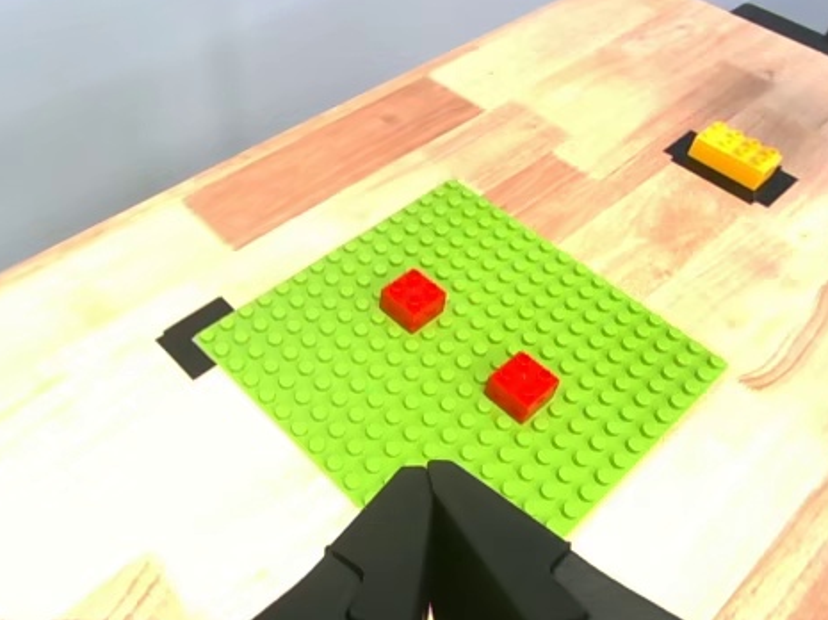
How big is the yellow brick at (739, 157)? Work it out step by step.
Real size ~ 6.7 cm
Endpoints: (696, 135), (771, 173)
Size in pixels = sqrt((771 - 696)**2 + (173 - 135)**2) = 84 px
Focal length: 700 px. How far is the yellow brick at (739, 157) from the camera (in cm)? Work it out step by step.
Depth = focal length * real size / size in pixels = 700 * 6.7 / 84 = 55.8 cm
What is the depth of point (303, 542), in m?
0.386
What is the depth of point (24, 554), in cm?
37.7
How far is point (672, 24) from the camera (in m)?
0.756
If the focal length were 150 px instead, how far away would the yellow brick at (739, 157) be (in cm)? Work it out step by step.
Depth = focal length * real size / size in pixels = 150 * 6.7 / 84 = 12.0 cm
